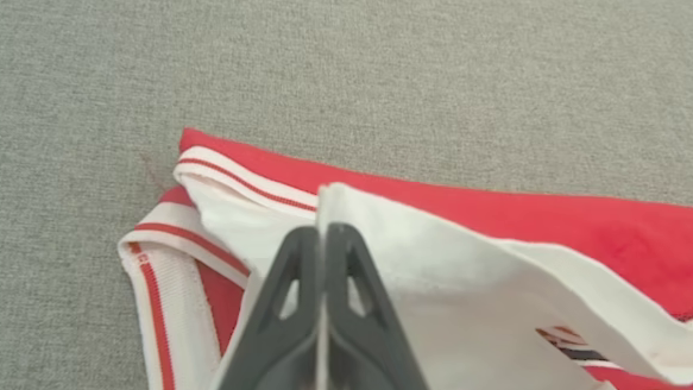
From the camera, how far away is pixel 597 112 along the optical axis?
11.81 inches

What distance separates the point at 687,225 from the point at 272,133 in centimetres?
18.0

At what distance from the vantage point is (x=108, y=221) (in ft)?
0.669

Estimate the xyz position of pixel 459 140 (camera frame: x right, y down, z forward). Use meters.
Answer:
(0.051, -0.024, 0.266)

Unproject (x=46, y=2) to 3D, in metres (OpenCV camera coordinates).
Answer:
(-0.139, -0.089, 0.260)

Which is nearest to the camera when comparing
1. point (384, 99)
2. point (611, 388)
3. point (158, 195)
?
point (611, 388)

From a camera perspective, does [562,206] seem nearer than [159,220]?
No

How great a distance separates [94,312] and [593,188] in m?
0.215

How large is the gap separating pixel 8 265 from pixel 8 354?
0.103ft

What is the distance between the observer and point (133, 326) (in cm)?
18.6

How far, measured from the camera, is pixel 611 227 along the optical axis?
243 mm

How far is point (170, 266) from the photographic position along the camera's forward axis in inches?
7.72

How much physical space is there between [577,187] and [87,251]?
207 mm

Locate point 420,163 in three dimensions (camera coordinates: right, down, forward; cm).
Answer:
(3.1, -1.4, 25.2)

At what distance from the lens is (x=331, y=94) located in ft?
0.865

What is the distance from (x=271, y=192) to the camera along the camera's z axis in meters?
0.208

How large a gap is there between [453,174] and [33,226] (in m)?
0.168

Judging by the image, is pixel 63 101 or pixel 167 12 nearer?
pixel 63 101

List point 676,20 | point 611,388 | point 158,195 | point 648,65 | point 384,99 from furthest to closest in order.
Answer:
point 676,20 → point 648,65 → point 384,99 → point 158,195 → point 611,388

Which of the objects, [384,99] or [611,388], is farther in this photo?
[384,99]

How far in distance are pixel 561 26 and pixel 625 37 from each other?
0.042 m

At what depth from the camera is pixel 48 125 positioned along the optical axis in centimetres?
22.1

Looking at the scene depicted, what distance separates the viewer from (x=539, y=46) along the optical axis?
1.062 ft
